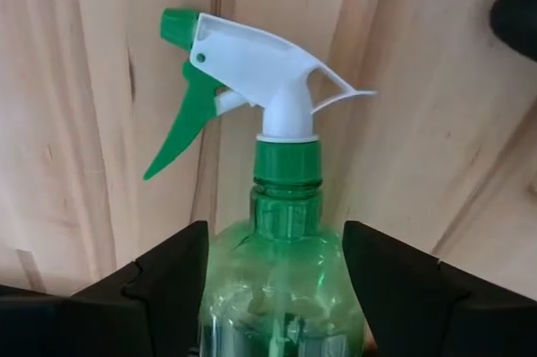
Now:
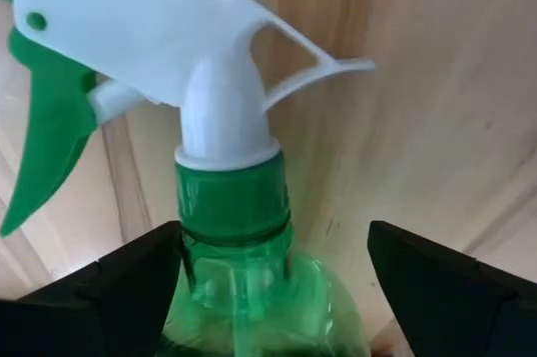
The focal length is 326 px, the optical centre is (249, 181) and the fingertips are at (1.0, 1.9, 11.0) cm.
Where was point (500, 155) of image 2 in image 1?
[455, 157]
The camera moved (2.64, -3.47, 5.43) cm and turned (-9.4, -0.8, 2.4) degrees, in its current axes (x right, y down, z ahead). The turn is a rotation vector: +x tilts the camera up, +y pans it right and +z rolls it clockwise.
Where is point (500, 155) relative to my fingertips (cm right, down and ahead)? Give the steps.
Same point in image 1: (455, 157)
Lens distortion: small
Without the rotation = (455, 157) rotated by (9.4, 0.8, -2.4) degrees = (465, 92)
Parallax in y = 92 - 155 = -63 px
Pixels from centre = 92 - 181 = -89 px
Depth = (focal length * move down - pixels from centre * move ahead) / parallax = (326 * (-3.47) - (-89) * 5.43) / (-63) = (-1131.22 - (-483.27)) / (-63) = -647.95 / (-63) = 10.3 cm
Right of the camera ≈ 8.1 cm
Down from the camera ≈ -0.8 cm
Offset = (right, down, depth) - fingertips = (8.1, -0.8, 10.3) - (1.0, 1.9, 11.0) = (7.1, -2.7, -0.7) cm
Between the fingers? no
